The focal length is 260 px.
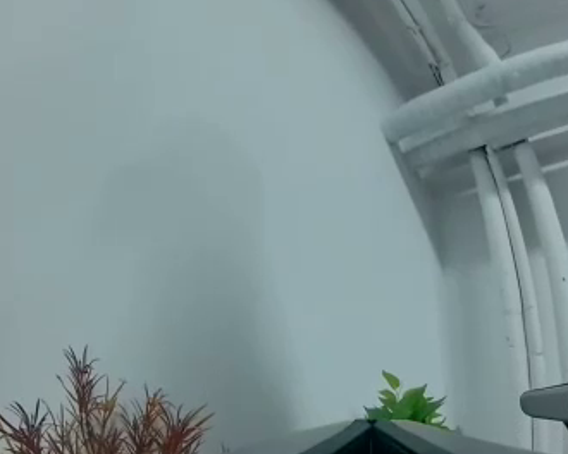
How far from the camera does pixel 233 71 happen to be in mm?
574

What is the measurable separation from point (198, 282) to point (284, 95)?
1.677 ft

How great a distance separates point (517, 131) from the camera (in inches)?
31.27

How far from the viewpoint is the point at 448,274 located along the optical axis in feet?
3.454

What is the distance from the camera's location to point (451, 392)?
77.2cm

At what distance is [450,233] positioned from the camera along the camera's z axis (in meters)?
1.138

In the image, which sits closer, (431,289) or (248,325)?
(248,325)

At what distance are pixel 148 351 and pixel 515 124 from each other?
1.309 metres

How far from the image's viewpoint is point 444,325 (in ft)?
2.984

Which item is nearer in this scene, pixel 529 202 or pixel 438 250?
pixel 529 202

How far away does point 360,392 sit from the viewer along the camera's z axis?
0.474 metres

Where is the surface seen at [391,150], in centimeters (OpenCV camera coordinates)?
(43.1, -34.1, 105.3)

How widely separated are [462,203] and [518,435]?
110.0 cm

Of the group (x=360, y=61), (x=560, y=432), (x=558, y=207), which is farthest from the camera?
(x=360, y=61)

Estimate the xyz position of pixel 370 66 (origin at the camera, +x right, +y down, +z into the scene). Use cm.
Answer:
(38.4, -84.8, 125.6)

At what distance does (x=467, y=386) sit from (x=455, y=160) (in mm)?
1078

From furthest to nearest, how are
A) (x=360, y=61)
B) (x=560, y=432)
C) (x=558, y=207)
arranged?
(x=360, y=61) → (x=558, y=207) → (x=560, y=432)

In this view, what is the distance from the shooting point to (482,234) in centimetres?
99.1

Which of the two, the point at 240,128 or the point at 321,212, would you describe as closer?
the point at 240,128

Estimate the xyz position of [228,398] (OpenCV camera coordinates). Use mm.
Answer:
(-93, 231, 326)

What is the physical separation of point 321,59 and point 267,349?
0.930m

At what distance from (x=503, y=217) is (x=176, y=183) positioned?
1042mm

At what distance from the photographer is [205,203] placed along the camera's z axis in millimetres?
431
